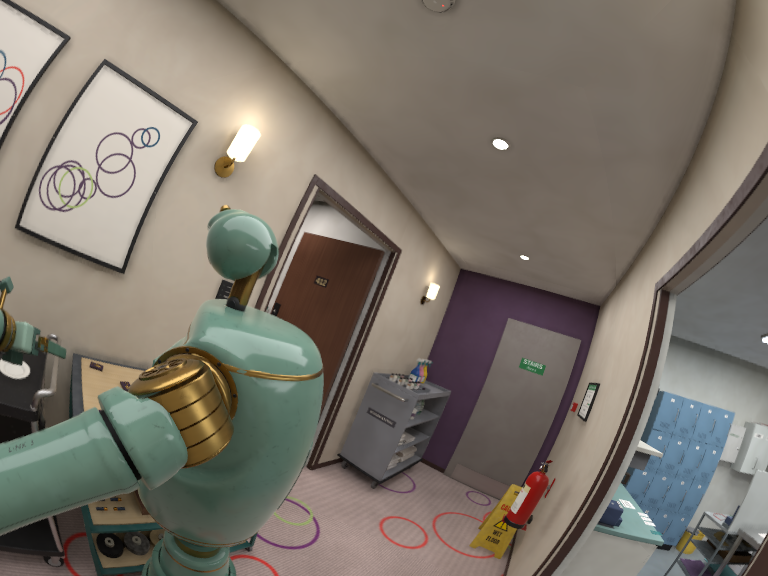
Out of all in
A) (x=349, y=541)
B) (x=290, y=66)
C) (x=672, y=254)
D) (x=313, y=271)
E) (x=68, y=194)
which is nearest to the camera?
(x=68, y=194)

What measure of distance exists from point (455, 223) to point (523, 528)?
240.1 cm

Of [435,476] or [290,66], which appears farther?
[435,476]

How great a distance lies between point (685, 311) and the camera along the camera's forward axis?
5.660 feet

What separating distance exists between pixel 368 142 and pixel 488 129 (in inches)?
32.05

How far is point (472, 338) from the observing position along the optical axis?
342.7 cm

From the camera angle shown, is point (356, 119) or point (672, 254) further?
point (356, 119)

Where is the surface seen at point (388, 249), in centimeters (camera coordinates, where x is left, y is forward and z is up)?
(-3.7, 243.6, 31.9)

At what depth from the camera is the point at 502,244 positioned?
8.117ft

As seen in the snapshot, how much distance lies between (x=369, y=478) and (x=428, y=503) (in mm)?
624

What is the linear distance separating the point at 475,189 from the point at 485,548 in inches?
107.47

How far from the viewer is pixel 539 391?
9.265ft

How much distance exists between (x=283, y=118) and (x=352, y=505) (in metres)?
2.689

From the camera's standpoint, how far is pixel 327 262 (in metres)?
2.672

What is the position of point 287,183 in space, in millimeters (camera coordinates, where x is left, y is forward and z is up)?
(510, 1441, 552)

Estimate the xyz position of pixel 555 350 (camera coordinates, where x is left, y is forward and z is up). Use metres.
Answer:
(-1.913, 2.868, -0.697)

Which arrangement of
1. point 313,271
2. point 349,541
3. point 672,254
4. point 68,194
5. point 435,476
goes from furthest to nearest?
point 435,476
point 313,271
point 349,541
point 672,254
point 68,194

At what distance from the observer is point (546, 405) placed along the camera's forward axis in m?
2.735

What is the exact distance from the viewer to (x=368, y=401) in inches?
98.54

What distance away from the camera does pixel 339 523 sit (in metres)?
1.619

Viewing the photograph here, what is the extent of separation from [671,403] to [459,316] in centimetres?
285.4

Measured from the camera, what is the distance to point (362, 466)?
2.328m
